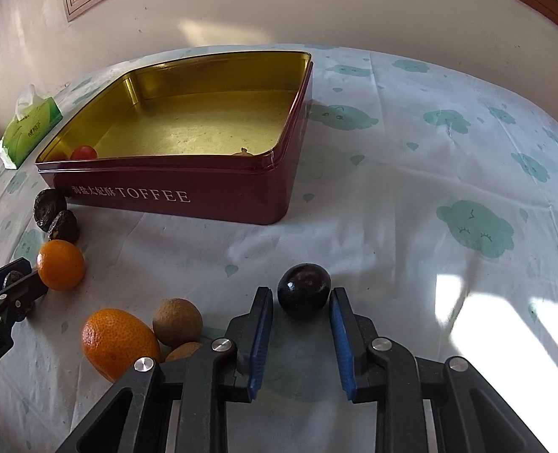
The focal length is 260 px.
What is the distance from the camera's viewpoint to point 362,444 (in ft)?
0.267

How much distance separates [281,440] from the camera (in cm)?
8.8

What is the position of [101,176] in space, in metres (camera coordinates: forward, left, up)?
(0.145, 0.122, 0.034)

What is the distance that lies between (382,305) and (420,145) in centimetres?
14.7

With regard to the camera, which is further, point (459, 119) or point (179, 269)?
point (459, 119)

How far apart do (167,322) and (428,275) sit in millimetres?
138

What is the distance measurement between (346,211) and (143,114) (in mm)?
262

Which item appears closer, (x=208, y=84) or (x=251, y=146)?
(x=251, y=146)

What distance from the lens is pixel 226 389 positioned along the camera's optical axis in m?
0.063

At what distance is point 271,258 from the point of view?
0.466 ft

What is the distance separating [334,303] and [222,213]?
85 mm

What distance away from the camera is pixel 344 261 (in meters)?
0.136

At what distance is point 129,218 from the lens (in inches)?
6.64

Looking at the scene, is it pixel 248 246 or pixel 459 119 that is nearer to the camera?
pixel 248 246

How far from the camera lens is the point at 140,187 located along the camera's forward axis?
14.7 cm

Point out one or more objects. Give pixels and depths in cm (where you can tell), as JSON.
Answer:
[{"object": "red tomato", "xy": [83, 152], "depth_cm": 18.9}, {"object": "smooth dark plum", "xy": [304, 290], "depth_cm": 11.0}, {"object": "small brown fruit", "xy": [244, 152]}, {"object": "cloth", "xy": [513, 323], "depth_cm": 10.2}]

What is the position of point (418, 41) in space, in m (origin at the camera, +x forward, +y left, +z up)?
(0.377, -0.276, 0.386)

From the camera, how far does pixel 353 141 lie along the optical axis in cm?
19.8
